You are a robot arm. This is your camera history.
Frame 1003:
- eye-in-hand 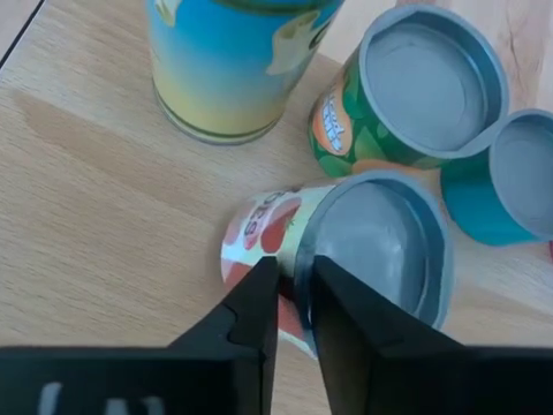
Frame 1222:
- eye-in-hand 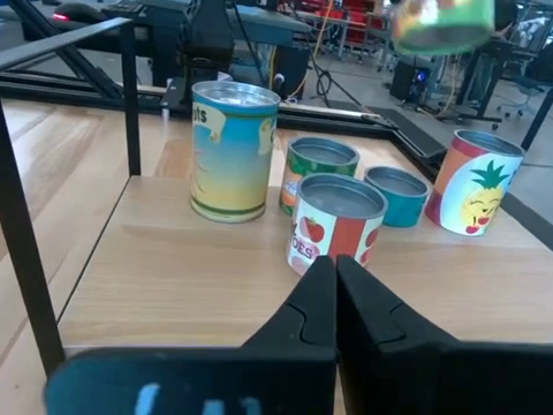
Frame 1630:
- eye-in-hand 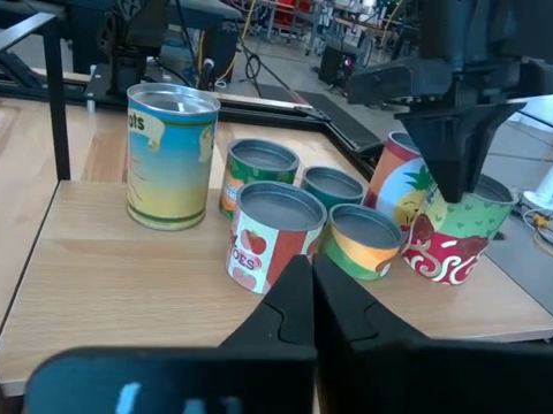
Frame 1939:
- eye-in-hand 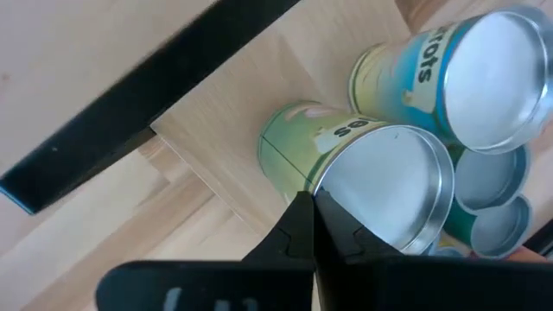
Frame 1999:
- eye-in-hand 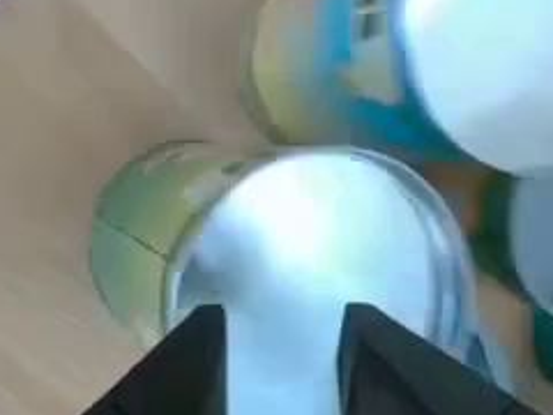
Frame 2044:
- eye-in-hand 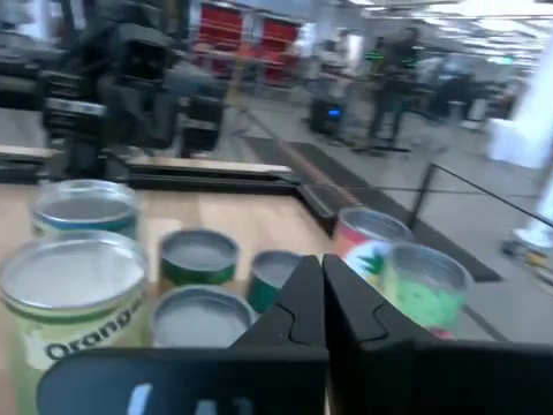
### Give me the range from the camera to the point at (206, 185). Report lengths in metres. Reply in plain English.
Roughly 0.671 m.

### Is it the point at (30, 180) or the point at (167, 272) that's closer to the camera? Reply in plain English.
The closer one is the point at (167, 272).

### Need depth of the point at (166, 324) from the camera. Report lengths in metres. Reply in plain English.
That's 0.229 m.

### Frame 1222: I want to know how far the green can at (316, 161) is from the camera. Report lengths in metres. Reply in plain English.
0.299 m or so.

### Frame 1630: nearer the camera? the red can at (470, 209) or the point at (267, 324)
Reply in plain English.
The point at (267, 324), by the look of it.

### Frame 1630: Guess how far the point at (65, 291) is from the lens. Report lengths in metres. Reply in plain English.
About 0.229 m.

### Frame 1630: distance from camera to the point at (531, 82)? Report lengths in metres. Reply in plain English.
That's 0.275 m.

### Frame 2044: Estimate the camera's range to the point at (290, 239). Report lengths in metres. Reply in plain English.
Around 0.559 m.

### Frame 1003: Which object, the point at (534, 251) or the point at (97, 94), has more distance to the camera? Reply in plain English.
That's the point at (534, 251).

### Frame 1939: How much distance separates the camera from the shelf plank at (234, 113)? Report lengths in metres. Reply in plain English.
The shelf plank at (234, 113) sits about 0.190 m away.

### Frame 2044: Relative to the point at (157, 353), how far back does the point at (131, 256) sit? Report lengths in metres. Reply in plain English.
It's 0.178 m deeper.

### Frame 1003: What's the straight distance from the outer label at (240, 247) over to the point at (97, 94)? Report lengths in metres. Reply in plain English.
0.090 m

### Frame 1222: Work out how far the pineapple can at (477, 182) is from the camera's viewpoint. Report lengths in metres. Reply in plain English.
That's 0.318 m.

